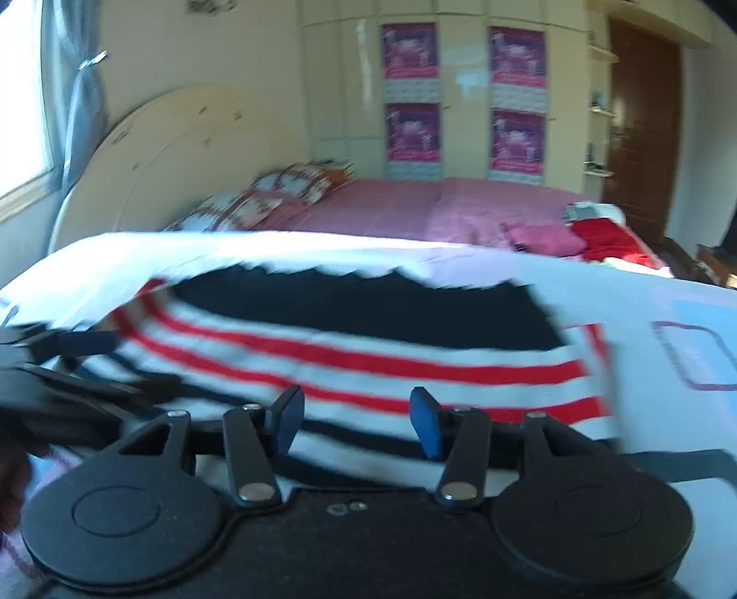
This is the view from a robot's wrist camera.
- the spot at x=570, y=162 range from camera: 1.979 m.
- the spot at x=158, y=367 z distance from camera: 0.243 m.
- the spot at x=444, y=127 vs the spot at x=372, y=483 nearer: The spot at x=372, y=483.
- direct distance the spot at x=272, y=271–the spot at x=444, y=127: 2.250 m.
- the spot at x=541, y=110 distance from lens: 1.829 m.
